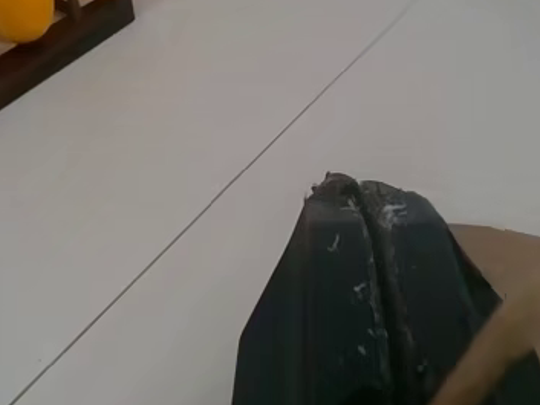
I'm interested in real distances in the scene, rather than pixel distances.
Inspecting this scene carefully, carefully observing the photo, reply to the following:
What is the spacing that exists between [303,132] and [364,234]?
29.9cm

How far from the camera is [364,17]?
1.507 ft

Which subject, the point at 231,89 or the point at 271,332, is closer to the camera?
the point at 271,332

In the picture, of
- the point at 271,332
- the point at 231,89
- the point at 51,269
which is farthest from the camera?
the point at 231,89

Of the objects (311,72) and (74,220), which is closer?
(74,220)

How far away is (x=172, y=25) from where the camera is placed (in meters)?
0.442

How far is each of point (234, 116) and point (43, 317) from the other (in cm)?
16.2

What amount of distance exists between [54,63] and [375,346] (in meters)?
0.377

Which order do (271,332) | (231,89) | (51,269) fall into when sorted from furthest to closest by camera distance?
(231,89) > (51,269) > (271,332)

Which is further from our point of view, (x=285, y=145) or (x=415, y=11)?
(x=415, y=11)

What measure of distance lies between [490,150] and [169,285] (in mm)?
210

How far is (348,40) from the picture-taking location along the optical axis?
1.436 feet

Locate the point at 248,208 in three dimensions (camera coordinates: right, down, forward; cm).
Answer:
(-1.1, 0.3, 32.7)

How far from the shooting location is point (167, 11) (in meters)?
0.455

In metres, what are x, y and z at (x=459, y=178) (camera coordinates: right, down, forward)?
(0.111, -0.014, 0.348)

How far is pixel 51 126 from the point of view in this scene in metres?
0.365

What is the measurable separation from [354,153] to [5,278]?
0.643 feet

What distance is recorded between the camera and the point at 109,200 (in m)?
0.328

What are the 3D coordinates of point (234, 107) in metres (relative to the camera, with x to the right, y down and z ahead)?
(-0.022, -0.060, 0.383)

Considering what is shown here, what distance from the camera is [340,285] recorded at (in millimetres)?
67

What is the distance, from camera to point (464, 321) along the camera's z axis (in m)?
0.063

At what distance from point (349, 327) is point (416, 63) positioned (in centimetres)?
38.8

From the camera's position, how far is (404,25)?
1.483ft
